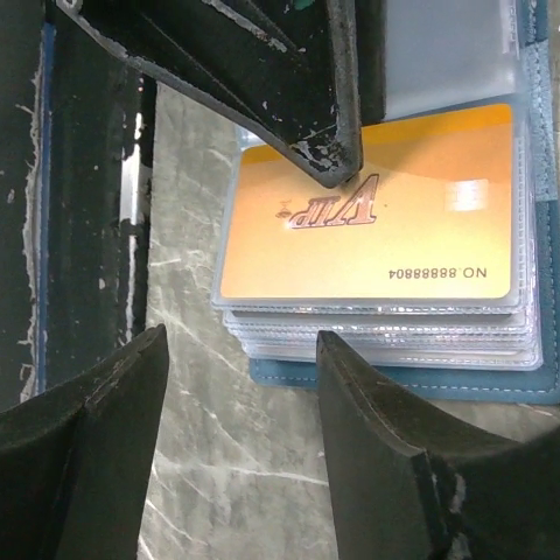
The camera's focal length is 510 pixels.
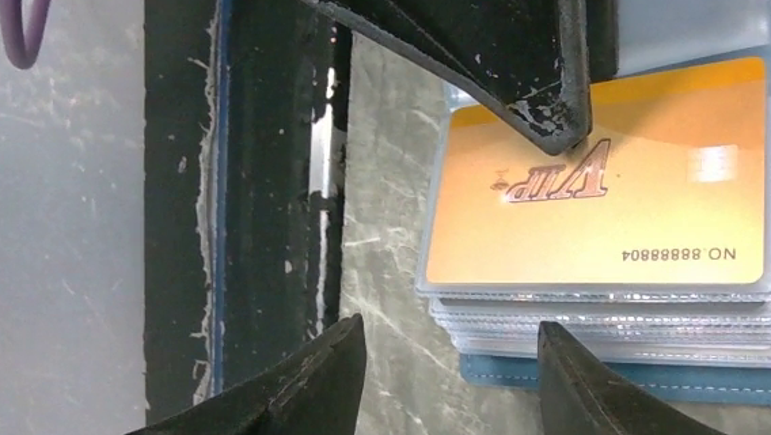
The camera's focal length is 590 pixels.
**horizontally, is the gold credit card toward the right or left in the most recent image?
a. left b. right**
b. right

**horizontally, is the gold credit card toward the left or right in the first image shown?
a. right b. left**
a. right

